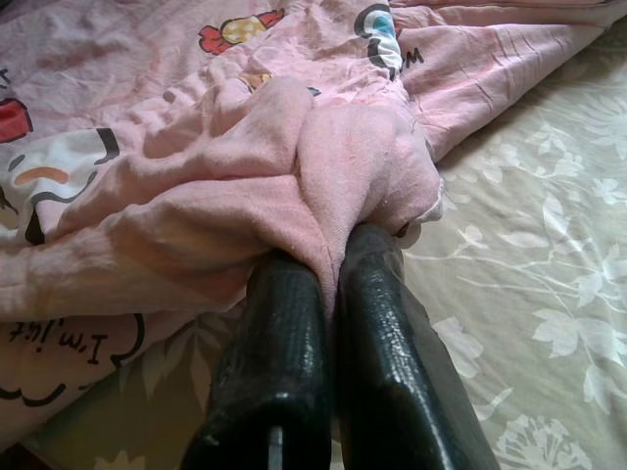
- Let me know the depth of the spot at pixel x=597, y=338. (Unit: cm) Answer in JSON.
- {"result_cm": 28.7}
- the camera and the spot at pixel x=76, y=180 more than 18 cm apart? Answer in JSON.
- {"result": true}
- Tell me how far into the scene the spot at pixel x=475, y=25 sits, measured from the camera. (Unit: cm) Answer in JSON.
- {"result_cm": 42.0}
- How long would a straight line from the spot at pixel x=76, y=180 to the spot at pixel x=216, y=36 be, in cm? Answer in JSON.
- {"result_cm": 29.0}
